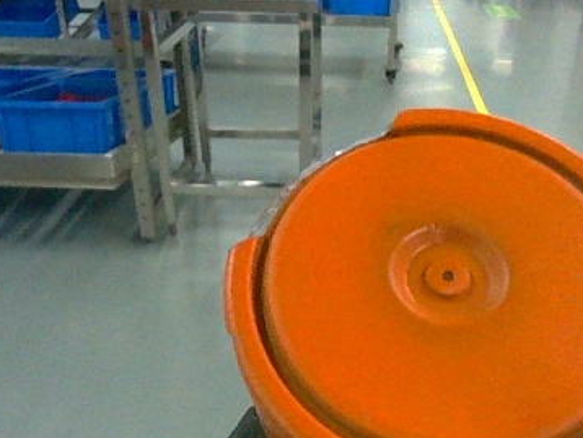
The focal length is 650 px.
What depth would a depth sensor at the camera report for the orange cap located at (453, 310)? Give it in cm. 6.4 centimeters
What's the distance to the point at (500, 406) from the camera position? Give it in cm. 6.1 centimeters
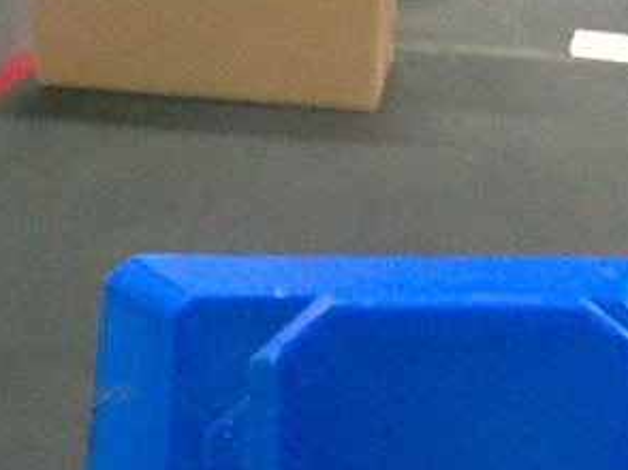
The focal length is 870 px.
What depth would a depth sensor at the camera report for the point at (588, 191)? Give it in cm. 90.3 centimeters
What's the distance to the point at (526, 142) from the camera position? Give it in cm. 103.5 centimeters
